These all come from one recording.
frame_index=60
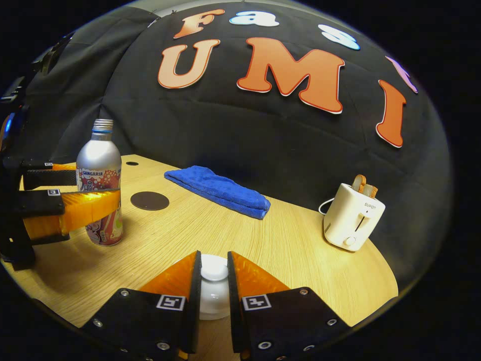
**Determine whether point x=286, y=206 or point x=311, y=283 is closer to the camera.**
Point x=311, y=283

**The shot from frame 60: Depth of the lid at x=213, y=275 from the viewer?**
~0.109 metres

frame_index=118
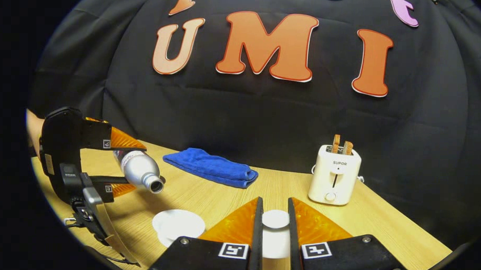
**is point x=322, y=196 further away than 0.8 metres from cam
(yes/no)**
No

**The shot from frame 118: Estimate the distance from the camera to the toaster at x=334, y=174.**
~0.362 metres

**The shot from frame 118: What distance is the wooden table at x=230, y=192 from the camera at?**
~0.480 metres

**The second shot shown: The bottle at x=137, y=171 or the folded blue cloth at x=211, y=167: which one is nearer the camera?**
The bottle

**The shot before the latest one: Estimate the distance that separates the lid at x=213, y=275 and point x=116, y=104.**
~0.988 metres

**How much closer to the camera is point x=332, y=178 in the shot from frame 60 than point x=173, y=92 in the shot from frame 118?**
0.201 metres

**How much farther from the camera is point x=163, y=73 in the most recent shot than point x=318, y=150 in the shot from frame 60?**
0.219 metres

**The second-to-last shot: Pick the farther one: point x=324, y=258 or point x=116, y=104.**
Point x=116, y=104

